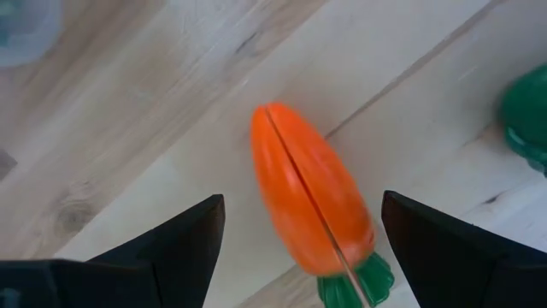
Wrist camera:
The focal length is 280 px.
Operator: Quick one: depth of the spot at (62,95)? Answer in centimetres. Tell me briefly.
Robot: Roughly 12.4cm.
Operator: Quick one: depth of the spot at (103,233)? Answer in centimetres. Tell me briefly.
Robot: Roughly 14.4cm.
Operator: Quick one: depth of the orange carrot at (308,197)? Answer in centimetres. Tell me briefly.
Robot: Roughly 9.8cm.
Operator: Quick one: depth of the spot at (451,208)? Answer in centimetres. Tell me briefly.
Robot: Roughly 13.3cm.
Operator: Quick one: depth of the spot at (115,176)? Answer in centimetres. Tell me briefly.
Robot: Roughly 13.4cm.
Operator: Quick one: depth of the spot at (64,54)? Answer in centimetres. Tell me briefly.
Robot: Roughly 11.9cm.
